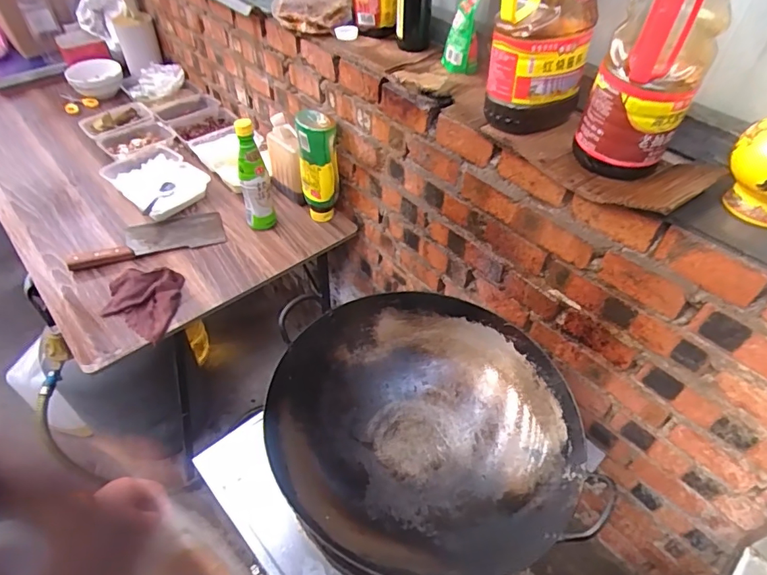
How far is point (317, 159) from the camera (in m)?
1.00
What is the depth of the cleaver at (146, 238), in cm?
104.9
